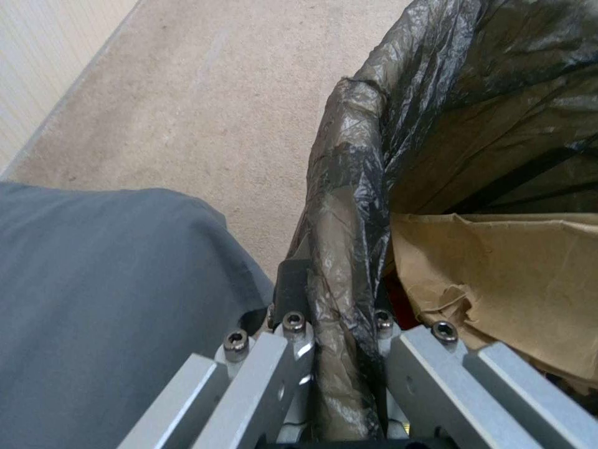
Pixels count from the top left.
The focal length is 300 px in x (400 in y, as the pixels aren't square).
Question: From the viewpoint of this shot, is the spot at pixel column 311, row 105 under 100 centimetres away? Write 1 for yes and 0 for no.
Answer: 1

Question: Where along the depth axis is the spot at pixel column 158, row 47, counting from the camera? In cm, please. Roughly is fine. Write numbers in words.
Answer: one hundred three centimetres

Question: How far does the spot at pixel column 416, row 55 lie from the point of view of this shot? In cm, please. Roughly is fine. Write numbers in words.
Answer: sixteen centimetres

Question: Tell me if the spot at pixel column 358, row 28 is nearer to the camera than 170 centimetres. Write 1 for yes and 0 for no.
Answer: 1

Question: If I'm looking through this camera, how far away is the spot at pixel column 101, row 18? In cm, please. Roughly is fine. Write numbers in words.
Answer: one hundred five centimetres

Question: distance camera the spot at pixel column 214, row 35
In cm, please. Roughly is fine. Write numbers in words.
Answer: one hundred four centimetres

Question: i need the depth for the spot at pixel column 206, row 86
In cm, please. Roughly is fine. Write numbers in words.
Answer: ninety centimetres

